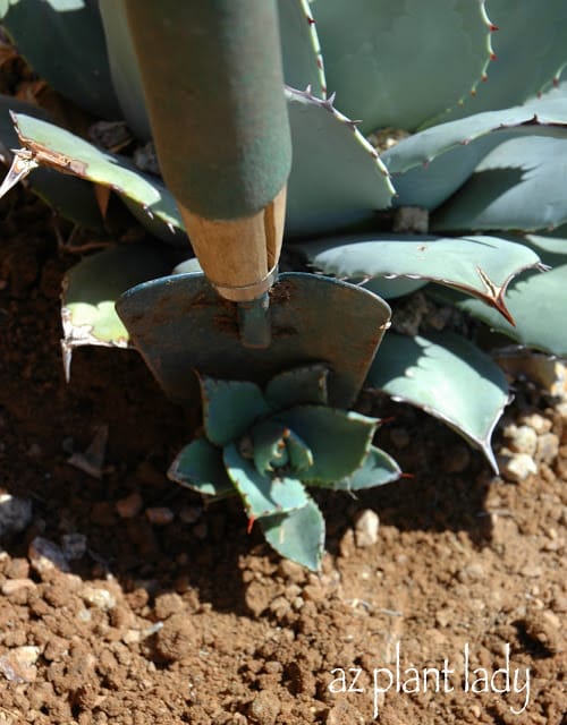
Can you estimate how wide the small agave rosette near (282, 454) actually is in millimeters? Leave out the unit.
70

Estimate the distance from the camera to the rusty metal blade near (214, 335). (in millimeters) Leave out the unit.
463

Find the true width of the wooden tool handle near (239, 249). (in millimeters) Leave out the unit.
31

